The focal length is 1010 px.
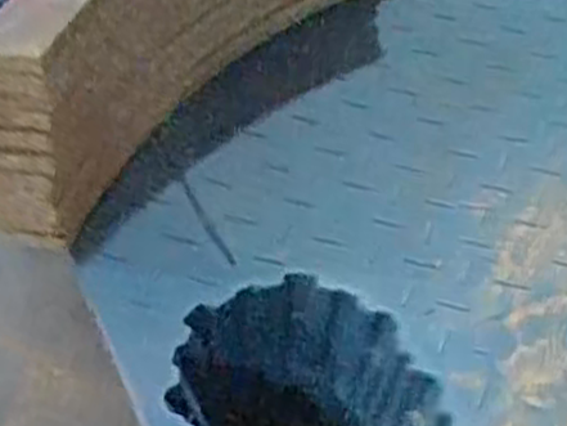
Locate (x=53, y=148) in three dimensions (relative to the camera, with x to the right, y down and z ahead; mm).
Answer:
(-133, -37, 599)

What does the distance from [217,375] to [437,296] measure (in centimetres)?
14.3

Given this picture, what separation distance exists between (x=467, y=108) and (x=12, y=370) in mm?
391

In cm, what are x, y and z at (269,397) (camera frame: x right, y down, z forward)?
(-0.8, 11.4, 63.2)

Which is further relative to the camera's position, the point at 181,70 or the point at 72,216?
the point at 181,70

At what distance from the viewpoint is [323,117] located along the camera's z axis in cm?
75.1

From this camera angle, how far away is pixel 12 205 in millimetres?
618

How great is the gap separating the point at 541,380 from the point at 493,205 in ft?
0.501

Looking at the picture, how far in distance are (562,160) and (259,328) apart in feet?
0.866

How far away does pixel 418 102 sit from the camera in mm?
763

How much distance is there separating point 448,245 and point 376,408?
0.117 metres

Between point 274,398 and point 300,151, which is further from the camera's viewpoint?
point 300,151

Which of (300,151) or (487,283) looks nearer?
(487,283)

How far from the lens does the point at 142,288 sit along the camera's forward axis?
2.059 feet

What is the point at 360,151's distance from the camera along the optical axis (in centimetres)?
71.8

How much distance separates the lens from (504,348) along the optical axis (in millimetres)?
584

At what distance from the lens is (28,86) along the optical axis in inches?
22.49

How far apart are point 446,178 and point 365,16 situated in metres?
0.225

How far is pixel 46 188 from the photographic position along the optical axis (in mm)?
603

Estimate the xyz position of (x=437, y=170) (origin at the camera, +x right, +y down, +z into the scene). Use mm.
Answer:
(109, -30, 707)

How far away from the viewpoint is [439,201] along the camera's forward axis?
0.681 meters
